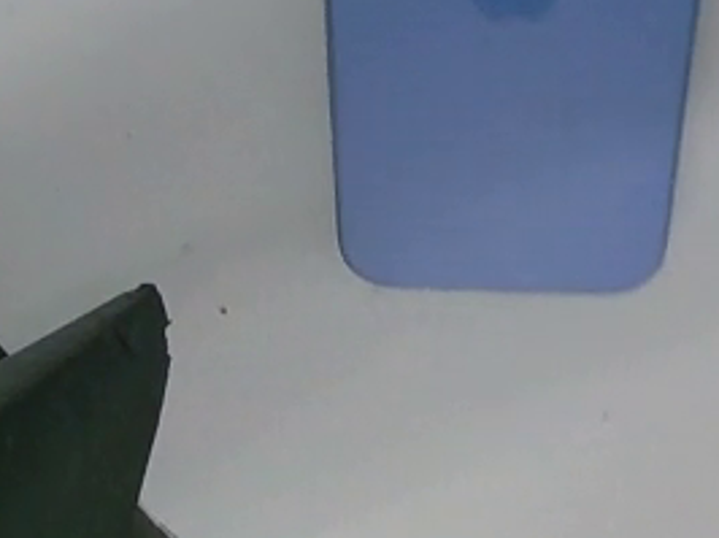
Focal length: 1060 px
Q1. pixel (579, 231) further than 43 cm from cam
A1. no

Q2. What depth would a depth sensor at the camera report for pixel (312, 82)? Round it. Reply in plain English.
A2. The estimated depth of pixel (312, 82) from the camera is 22 cm.

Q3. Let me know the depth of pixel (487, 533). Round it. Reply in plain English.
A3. Looking through the camera, pixel (487, 533) is about 29 cm away.

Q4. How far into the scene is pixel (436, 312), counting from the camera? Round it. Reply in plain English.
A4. By my estimate, pixel (436, 312) is 25 cm from the camera.

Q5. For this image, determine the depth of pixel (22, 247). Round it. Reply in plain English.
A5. The picture puts pixel (22, 247) at a depth of 25 cm.

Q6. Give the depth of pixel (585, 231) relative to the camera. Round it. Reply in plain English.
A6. Pixel (585, 231) sits 22 cm from the camera.

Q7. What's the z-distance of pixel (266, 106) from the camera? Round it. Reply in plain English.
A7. The estimated depth of pixel (266, 106) from the camera is 22 cm.

